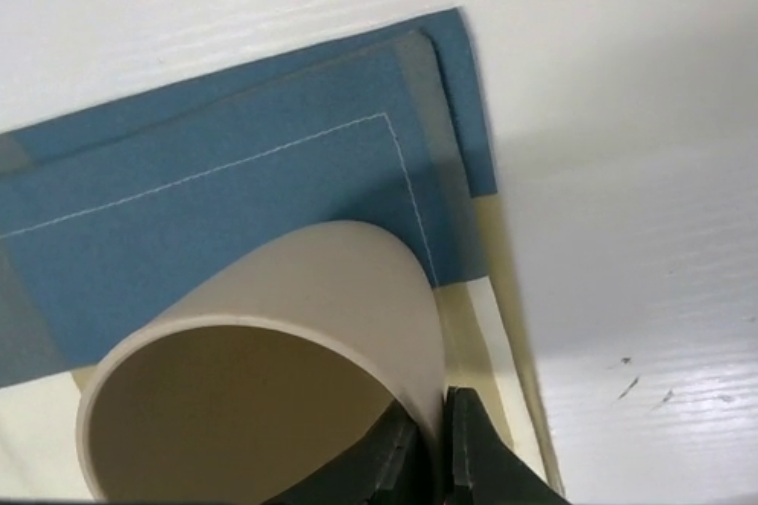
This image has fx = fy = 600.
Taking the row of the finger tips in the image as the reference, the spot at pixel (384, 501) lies below it.
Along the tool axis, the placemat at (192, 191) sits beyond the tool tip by 9.4 cm.
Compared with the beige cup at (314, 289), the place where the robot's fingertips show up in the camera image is lower.
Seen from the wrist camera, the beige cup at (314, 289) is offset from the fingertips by 2.7 cm to the left.
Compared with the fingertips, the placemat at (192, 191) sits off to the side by 9.3 cm to the left.
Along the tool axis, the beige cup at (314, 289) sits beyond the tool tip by 0.9 cm.
